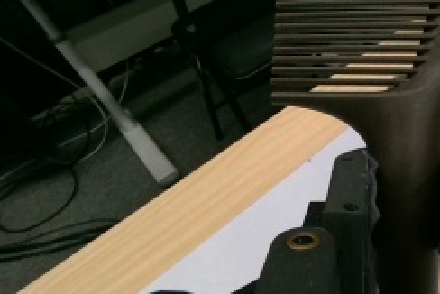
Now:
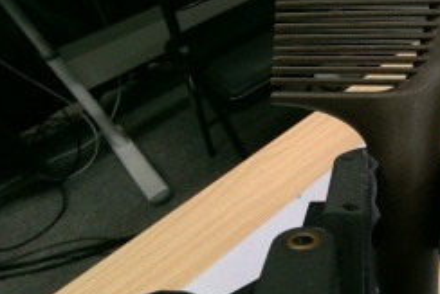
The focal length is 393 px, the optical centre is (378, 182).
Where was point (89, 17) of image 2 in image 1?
[95, 0]
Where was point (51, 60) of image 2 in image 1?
[59, 43]
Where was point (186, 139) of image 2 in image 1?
[194, 123]
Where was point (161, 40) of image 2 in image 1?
[168, 22]
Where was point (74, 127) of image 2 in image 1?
[84, 111]
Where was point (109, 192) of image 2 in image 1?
[118, 174]
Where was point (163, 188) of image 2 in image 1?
[171, 170]
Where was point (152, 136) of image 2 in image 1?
[160, 119]
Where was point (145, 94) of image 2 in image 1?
[152, 79]
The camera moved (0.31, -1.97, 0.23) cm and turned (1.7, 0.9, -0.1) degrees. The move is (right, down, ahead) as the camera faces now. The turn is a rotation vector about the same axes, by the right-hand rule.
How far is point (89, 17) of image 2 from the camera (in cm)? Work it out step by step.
Match in image 1: (95, 0)
Lens distortion: small
Corrected for the turn = (95, 0) rotated by (-1.7, -0.9, 0.1) degrees = (90, 11)
Shift in y = 11 − 17 = -6 px, too small to triangulate
Depth by eye ≈ 136.9 cm
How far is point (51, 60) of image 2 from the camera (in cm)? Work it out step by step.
Match in image 1: (59, 43)
Lens distortion: too large to triangulate
Depth by eye ≈ 114.1 cm
